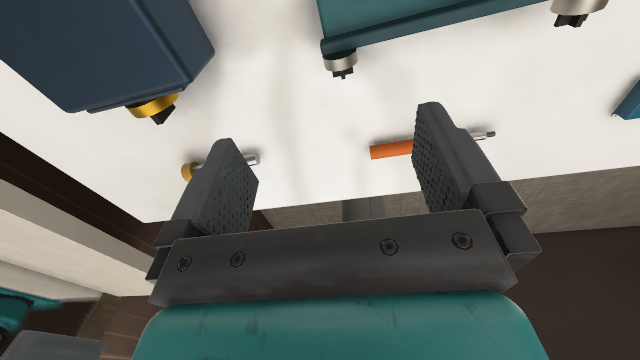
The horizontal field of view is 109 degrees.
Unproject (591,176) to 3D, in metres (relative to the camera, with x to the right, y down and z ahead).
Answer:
(1.758, -0.023, 1.499)

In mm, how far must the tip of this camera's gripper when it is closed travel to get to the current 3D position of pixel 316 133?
156

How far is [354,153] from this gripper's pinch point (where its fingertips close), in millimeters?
179

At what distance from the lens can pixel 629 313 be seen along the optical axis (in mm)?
1603

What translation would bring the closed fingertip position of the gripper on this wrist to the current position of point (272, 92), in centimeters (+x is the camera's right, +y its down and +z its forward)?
(-5.3, -7.4, 11.2)

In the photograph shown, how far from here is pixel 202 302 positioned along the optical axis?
0.212 feet

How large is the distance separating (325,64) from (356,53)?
23 mm

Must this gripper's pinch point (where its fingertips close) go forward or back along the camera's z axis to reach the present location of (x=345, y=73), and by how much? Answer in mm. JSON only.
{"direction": "forward", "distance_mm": 50}

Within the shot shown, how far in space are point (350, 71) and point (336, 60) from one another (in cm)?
2.0

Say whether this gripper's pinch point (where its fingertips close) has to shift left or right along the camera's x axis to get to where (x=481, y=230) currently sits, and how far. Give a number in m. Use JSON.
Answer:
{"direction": "right", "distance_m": 0.038}

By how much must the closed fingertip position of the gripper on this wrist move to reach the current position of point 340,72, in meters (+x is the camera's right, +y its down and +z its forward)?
(0.012, -0.063, 0.043)

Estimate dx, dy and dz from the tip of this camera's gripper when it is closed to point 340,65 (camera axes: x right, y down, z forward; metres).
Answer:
(0.012, -0.064, 0.035)

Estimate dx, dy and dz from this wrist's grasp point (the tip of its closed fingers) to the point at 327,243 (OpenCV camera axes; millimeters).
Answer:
(-1, 35, -65)

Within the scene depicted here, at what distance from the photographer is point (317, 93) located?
241 millimetres

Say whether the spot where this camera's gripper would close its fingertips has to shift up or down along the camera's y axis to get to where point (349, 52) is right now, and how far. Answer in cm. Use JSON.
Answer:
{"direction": "up", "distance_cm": 7.3}

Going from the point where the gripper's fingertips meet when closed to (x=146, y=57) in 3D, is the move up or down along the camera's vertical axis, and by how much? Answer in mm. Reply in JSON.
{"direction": "up", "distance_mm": 68}

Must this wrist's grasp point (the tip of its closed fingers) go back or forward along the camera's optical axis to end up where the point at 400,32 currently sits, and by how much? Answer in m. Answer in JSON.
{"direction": "forward", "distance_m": 0.028}

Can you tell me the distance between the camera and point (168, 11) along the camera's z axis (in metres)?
0.159

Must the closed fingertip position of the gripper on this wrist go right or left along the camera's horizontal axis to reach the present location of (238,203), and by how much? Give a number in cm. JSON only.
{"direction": "left", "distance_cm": 4.6}

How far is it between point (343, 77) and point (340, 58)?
0.016 metres
